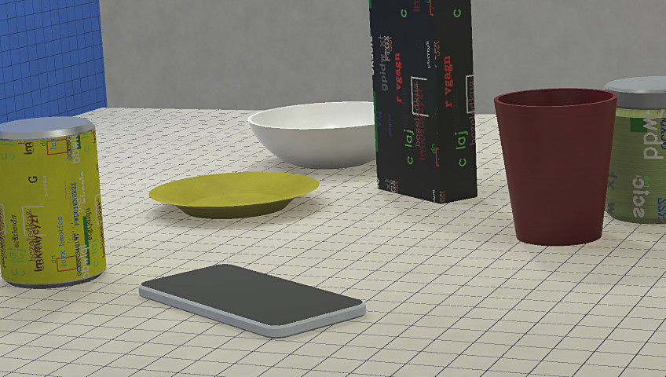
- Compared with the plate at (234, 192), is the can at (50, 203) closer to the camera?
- Yes.
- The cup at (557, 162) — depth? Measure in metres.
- 1.18 m.
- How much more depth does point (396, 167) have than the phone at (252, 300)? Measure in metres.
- 0.34 m.
